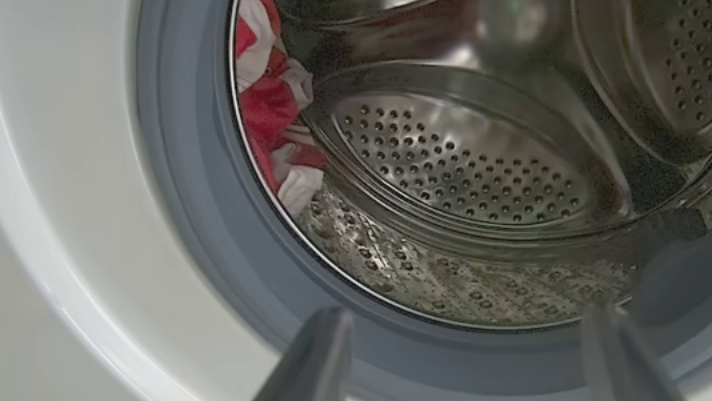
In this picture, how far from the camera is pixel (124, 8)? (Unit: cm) 33.2
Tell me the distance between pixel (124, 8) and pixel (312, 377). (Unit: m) 0.277
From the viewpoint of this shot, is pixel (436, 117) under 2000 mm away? yes
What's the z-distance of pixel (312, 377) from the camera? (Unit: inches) 3.8
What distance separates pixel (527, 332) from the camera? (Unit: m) 0.410
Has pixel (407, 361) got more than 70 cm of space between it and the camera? no
